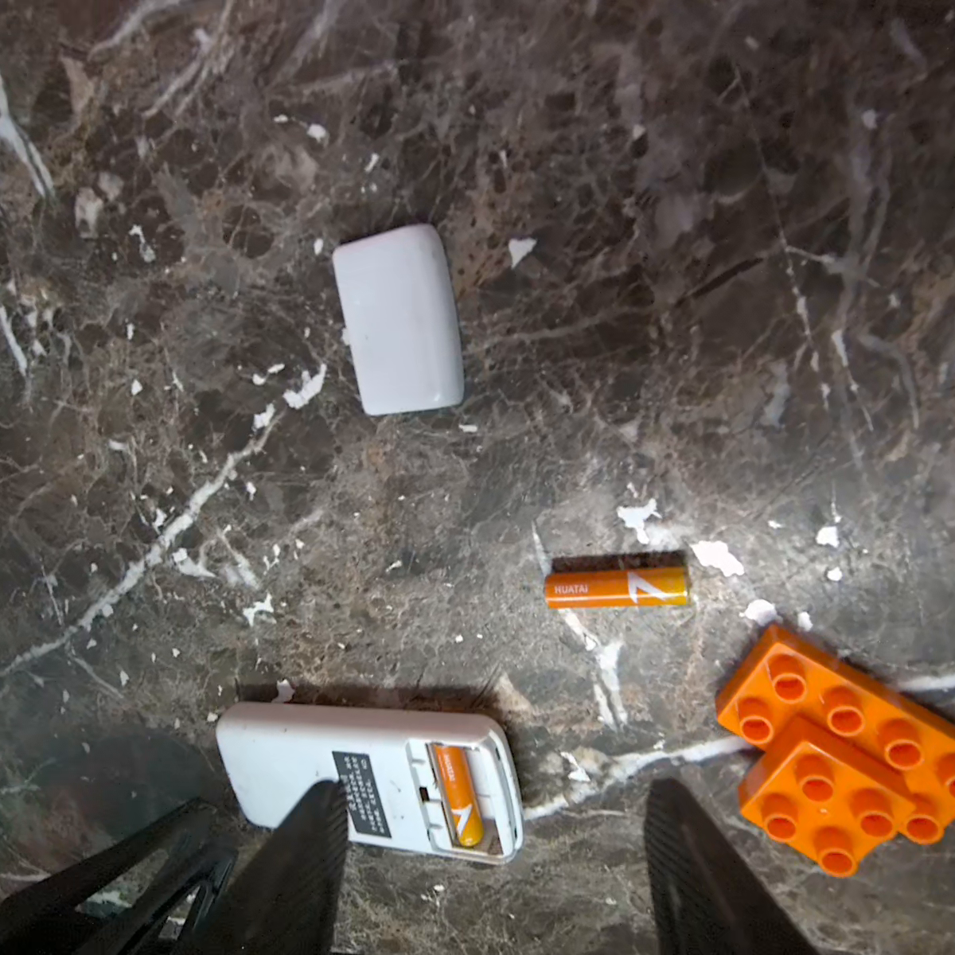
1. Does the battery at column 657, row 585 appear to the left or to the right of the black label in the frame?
Right.
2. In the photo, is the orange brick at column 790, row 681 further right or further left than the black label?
Right.
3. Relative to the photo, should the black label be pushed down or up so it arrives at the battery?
Up.
